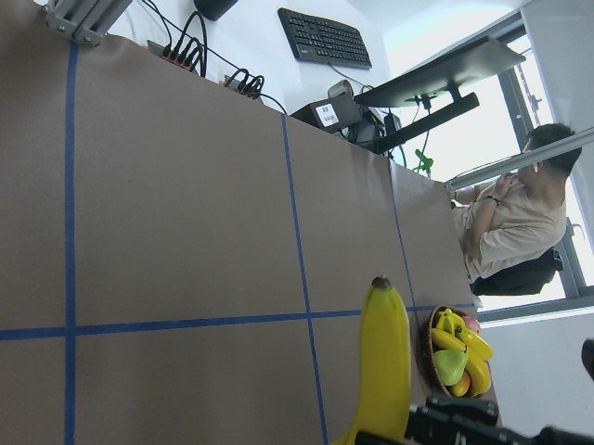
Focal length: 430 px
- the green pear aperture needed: 6 cm
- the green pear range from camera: 96 cm
